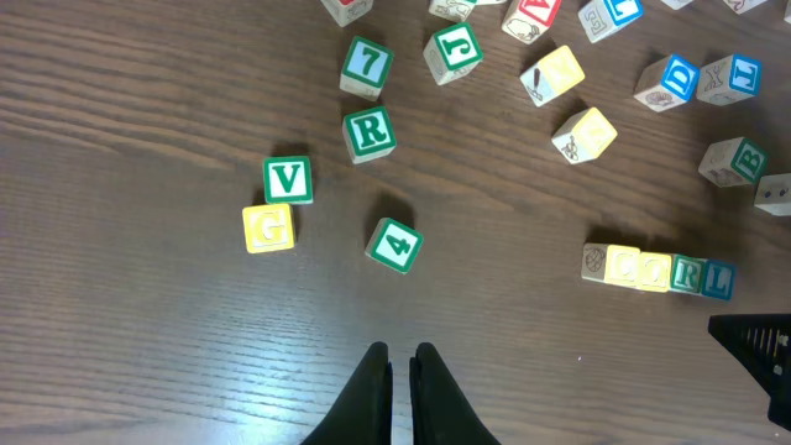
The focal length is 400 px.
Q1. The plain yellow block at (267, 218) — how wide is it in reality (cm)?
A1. around 3.0cm

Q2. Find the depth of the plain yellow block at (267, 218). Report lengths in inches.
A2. around 10.4in

